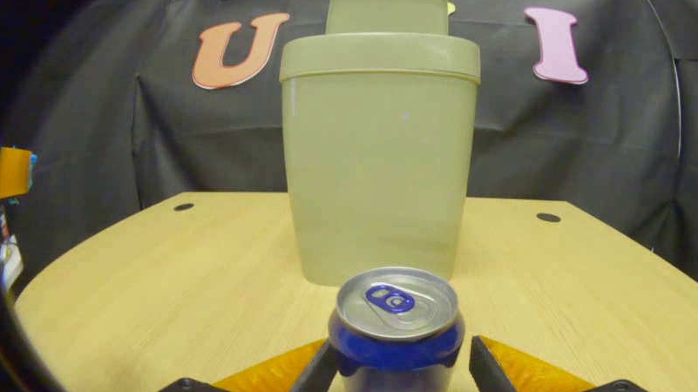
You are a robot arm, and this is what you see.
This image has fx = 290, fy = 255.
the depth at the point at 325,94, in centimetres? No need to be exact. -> roughly 25 centimetres
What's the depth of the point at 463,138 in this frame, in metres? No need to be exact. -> roughly 0.25 metres
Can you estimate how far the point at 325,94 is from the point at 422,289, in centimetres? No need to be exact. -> roughly 21 centimetres
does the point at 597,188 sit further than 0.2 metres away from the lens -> yes
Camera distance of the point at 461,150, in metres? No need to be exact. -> roughly 0.25 metres
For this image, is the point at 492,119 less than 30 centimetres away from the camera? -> no
